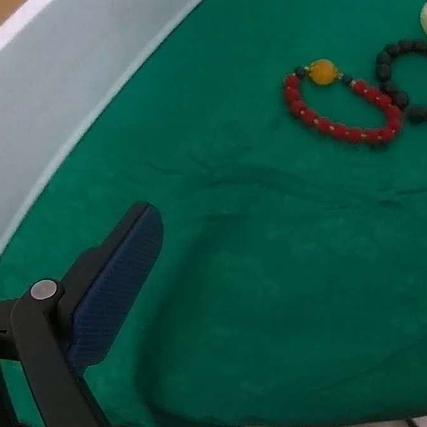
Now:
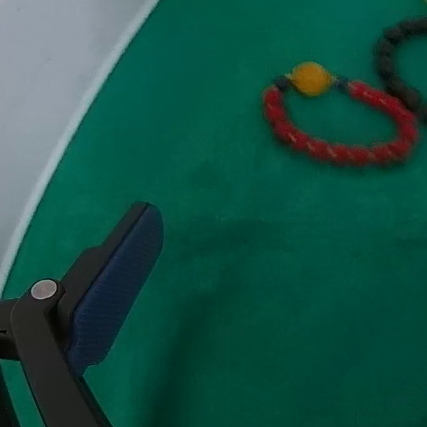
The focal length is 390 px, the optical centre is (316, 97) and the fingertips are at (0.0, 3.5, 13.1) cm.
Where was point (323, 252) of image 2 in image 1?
[317, 201]
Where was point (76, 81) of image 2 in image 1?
[124, 55]
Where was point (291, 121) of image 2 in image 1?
[303, 101]
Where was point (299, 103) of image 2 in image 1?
[311, 89]
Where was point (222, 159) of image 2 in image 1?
[245, 121]
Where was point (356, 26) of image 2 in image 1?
[364, 39]
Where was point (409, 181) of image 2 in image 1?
[390, 160]
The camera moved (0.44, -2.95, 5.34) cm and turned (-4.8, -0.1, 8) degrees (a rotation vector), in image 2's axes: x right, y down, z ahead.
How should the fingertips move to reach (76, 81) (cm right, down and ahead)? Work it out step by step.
In image 1: (124, 55)
Lens distortion: too large to triangulate
Estimated depth ≈ 18.1 cm
Right of the camera ≈ -13.0 cm
Down from the camera ≈ -0.9 cm
From the fingertips = (right, down, depth) - fingertips = (-13.0, -0.9, 18.1) - (0.0, 3.5, 13.1) = (-13.0, -4.4, 5.0) cm
Between the fingers? no
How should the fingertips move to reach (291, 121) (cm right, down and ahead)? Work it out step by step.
In image 1: (303, 101)
Lens distortion: small
Without the rotation = (303, 101) rotated by (4.8, 0.1, -8) degrees = (302, 70)
Parallax in y = 70 - 121 = -51 px
Pixels from centre = 70 - 97 = -27 px
Depth = (focal length * move down - pixels from centre * move ahead) / parallax = (390 * (-2.95) - (-27) * 5.34) / (-51) = (-1150.5 - (-144.18)) / (-51) = -1006.32 / (-51) = 19.7 cm
Right of the camera = (x - centre x) * depth / focal length = (291 - 316) * 19.7 / 390 = -1.3 cm
Down from the camera = (y - centre y) * depth / focal length = (121 - 97) * 19.7 / 390 = 1.2 cm
From the fingertips = (right, down, depth) - fingertips = (-1.3, 1.2, 19.7) - (0.0, 3.5, 13.1) = (-1.3, -2.3, 6.6) cm
Between the fingers? no
